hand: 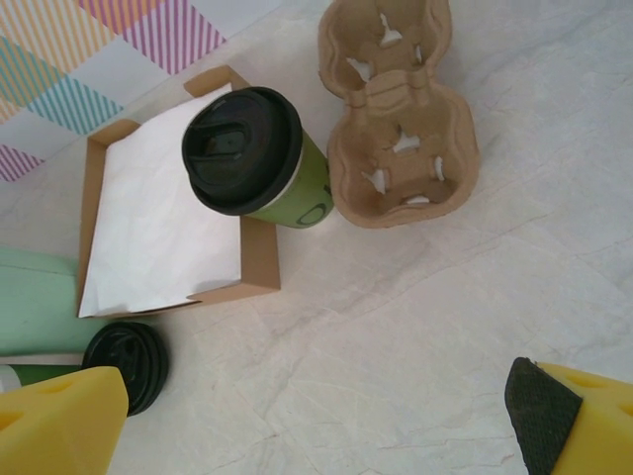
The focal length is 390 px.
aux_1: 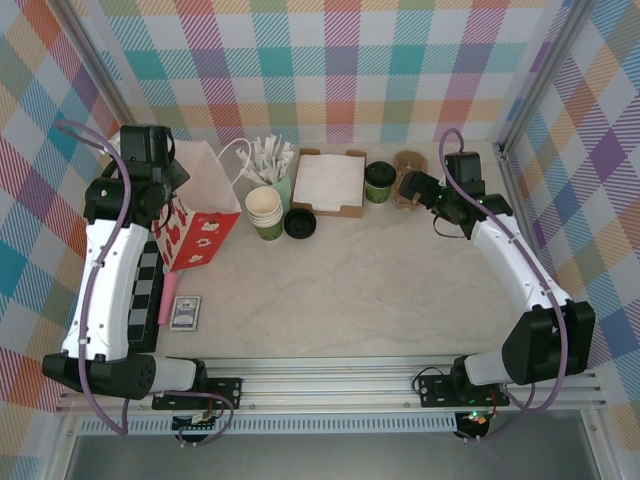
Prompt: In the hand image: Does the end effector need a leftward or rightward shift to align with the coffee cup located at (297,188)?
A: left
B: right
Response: A

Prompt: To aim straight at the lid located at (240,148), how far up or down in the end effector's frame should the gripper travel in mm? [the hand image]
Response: up 15 mm

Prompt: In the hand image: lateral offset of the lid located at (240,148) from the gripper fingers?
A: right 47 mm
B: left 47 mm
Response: B

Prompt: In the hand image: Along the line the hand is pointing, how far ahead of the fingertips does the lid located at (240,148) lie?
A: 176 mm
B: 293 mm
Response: A

